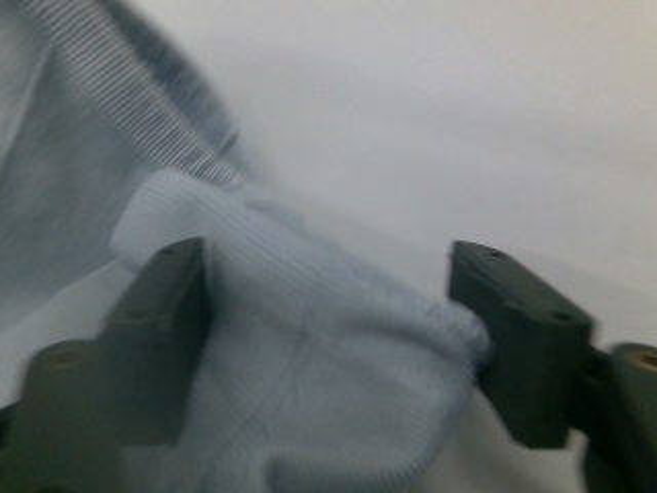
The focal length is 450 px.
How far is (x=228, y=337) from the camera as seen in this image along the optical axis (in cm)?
9.7

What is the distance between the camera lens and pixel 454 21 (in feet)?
0.598

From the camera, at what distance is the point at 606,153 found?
0.146 meters

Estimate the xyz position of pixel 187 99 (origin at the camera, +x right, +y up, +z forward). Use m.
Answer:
(-0.049, 0.051, 0.151)

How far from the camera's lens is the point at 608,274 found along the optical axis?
0.417 feet

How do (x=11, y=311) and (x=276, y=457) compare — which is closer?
(x=276, y=457)

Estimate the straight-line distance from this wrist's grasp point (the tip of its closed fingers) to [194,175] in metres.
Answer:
0.051

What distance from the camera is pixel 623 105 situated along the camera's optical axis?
155mm

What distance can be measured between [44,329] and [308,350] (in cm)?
7.6

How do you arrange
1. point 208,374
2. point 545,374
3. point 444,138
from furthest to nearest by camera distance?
point 444,138 → point 208,374 → point 545,374

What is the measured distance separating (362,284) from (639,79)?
0.136 metres

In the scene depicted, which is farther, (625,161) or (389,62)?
(389,62)

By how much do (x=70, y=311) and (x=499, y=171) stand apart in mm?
135

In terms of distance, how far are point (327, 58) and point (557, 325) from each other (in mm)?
142

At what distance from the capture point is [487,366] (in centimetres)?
8.5

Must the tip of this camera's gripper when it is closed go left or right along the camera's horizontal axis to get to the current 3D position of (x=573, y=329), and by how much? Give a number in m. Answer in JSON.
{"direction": "right", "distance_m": 0.039}

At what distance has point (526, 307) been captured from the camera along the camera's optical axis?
0.076 meters

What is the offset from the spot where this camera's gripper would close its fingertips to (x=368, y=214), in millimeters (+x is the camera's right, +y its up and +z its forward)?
(14, 16, 28)

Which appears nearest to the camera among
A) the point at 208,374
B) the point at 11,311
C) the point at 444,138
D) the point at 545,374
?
the point at 545,374

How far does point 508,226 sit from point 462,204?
14 mm

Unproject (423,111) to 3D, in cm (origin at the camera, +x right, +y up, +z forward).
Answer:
(3.3, 4.7, 16.0)

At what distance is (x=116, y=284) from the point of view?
0.404ft

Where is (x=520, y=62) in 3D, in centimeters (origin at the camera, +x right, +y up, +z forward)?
(6.9, 6.7, 16.8)

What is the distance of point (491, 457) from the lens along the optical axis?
0.104m

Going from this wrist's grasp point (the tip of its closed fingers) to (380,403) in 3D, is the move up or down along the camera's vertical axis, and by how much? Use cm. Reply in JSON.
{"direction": "down", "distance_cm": 2.3}

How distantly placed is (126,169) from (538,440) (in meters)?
0.136
